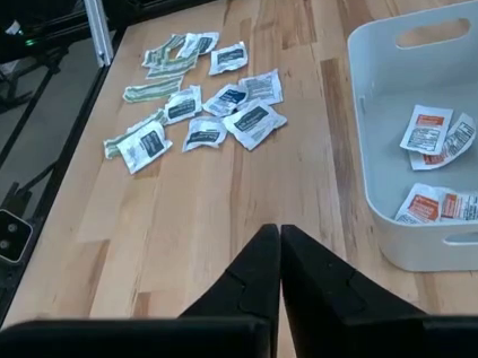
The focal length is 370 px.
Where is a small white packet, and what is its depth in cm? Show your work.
Pixel: (262, 85)
Edges: (249, 94), (280, 85)
Apparent span = √((280 − 249)² + (94 − 85)²) = 32 px
Physical span ≈ 3.7 cm
Distance = focal length × physical span ÷ apparent span = 370 × 3.7 ÷ 32 = 42.8 cm
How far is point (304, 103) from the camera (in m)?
0.390
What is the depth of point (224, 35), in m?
0.520
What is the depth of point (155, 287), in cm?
30.8
